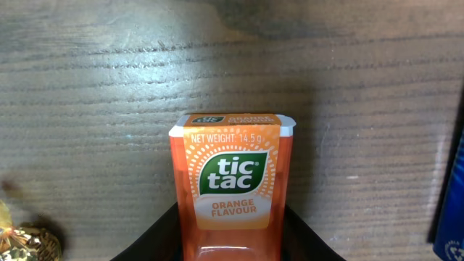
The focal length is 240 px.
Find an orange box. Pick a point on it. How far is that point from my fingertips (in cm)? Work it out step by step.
Where the fingertips would meet: pixel (227, 218), depth ≈ 9.6 cm
Orange box: pixel (230, 148), depth ≈ 7.3 cm
Ahead = object depth - fingertip depth = 7.3 - 9.6 = -2.3 cm
Right of the fingertips ≈ 0.1 cm
Down from the fingertips ≈ -3.0 cm
Straight-line distance = √(ahead² + right² + down²) = √((-2.3)² + 0.1² + (-3.0)²) = 3.8 cm
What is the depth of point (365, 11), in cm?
7.5
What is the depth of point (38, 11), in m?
0.071
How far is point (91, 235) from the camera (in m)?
0.098
